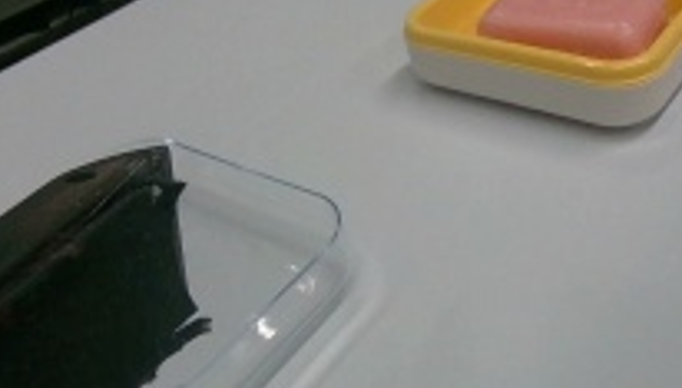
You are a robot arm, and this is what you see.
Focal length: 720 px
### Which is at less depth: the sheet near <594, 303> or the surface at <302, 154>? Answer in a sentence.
Of the sheet near <594, 303> and the surface at <302, 154>, the camera is closer to the sheet near <594, 303>.

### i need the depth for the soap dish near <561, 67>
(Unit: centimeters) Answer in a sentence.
Seen from the camera, the soap dish near <561, 67> lies at a depth of 28.6 cm.

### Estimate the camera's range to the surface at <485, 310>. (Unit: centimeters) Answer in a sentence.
The distance from the camera to the surface at <485, 310> is 24.4 cm.

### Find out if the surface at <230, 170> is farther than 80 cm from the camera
no

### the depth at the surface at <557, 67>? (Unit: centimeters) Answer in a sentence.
In this image, the depth of the surface at <557, 67> is roughly 28.7 cm.

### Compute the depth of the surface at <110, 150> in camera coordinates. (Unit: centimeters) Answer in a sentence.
Measured from the camera, the surface at <110, 150> is 38.7 cm away.

